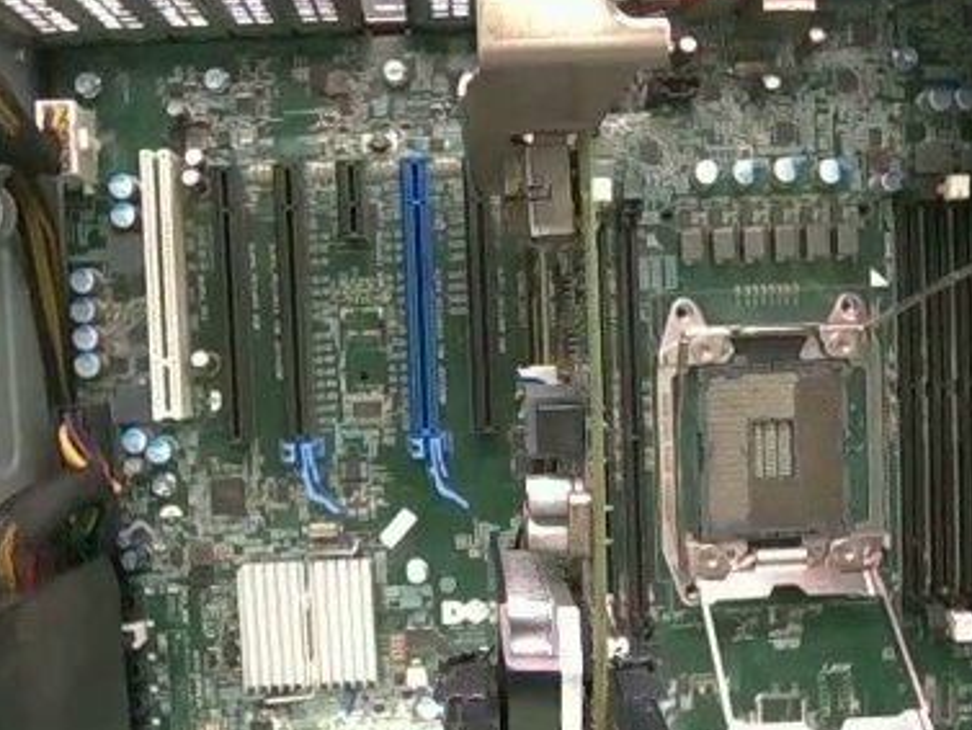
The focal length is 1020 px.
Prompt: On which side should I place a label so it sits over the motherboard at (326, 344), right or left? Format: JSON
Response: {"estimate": "left"}

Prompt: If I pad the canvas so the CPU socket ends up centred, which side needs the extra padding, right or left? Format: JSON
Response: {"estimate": "right"}

